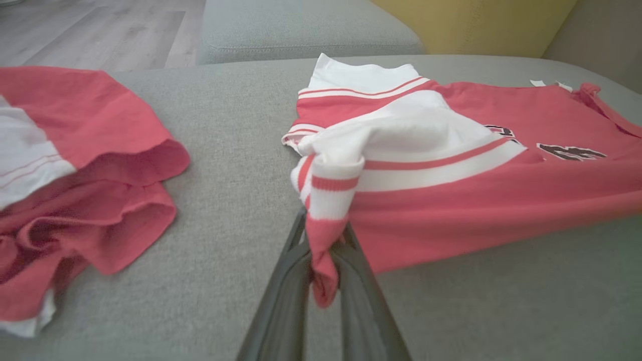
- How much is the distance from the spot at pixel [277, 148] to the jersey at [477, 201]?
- Around 157 millimetres
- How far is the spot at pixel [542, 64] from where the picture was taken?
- Around 447 millimetres
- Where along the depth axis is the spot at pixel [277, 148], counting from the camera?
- Around 217 millimetres
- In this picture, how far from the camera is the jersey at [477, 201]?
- Around 118 millimetres
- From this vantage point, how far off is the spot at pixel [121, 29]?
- Around 1469 millimetres
